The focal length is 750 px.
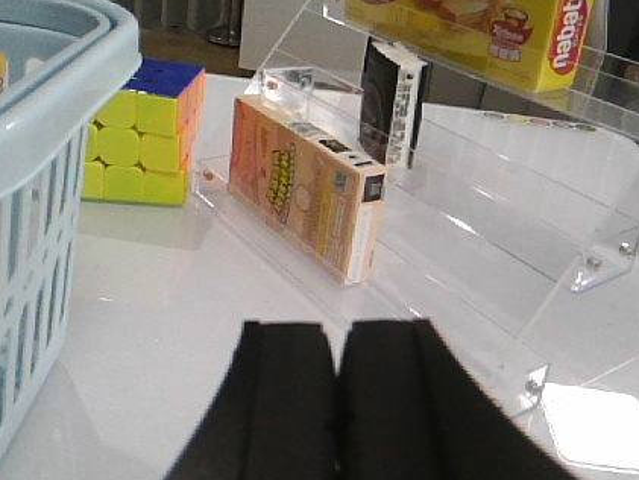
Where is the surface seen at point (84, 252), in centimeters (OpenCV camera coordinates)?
(-15.7, 0.8, 50.3)

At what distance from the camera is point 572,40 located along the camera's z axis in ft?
1.47

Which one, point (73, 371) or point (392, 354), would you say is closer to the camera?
point (392, 354)

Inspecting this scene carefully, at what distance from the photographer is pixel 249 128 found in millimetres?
550

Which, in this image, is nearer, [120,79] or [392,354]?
[392,354]

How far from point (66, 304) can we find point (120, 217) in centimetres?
18.0

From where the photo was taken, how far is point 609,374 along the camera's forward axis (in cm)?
46.1

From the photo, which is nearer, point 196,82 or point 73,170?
point 73,170

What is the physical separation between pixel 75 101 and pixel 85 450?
0.586ft

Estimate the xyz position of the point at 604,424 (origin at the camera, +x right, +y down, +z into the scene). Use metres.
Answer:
(0.155, 0.099, 0.418)

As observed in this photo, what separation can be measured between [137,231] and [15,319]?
238 mm

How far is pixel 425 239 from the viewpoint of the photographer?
1.919 ft

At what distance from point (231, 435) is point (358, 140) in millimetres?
445

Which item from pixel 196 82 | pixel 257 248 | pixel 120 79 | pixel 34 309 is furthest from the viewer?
pixel 196 82

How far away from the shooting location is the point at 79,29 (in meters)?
0.35

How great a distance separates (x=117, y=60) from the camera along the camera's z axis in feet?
0.97

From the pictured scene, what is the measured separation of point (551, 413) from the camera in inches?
16.55

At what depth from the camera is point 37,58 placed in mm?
357

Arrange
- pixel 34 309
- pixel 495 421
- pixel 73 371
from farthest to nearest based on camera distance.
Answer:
pixel 73 371, pixel 34 309, pixel 495 421

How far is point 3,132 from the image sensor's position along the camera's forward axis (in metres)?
0.20

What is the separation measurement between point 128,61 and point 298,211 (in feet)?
0.74

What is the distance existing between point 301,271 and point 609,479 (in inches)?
8.85

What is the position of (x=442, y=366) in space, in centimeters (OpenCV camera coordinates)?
(1.6, 1.6, 9.9)
